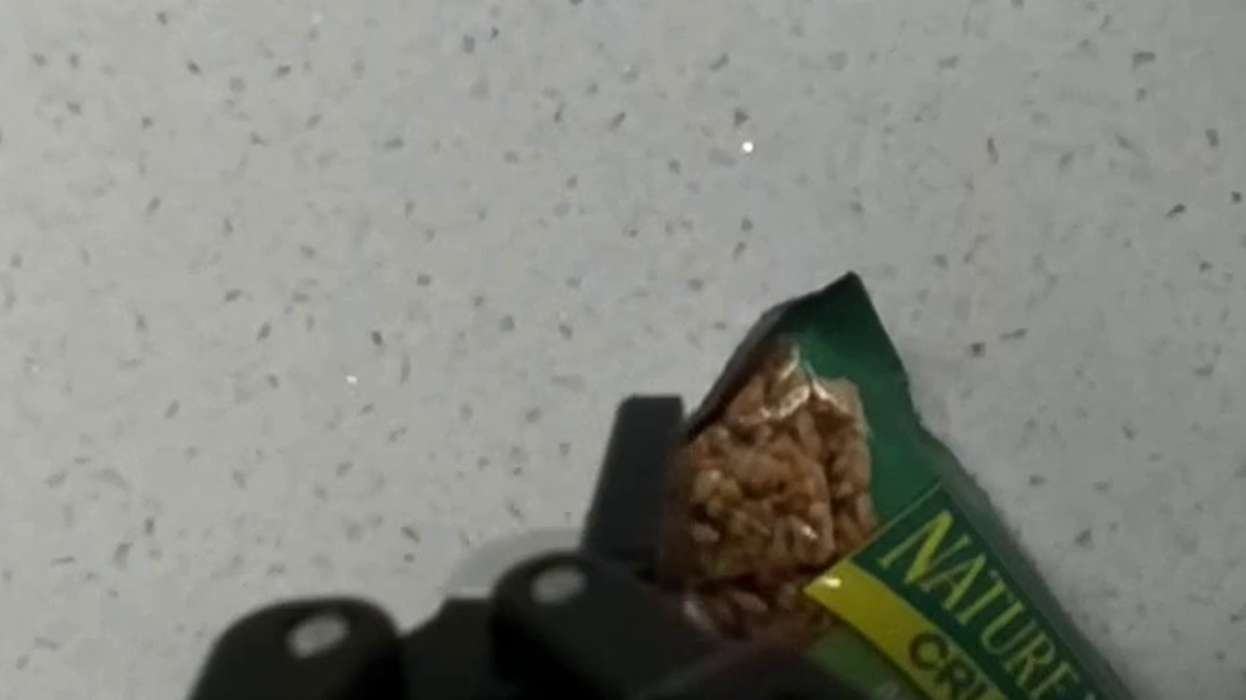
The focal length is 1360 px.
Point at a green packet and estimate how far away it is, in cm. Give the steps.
Location: (952, 641)
Edges: (819, 609), (986, 499)
Size in the image = √((986 − 819)² + (609 − 499)²) = 200 px
Actual size ≈ 3.0 cm
Distance = focal length × actual size / size in the image = 1360 × 3.0 / 200 = 20.4 cm
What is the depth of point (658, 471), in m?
0.136
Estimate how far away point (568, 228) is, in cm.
21.6
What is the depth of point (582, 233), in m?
0.216
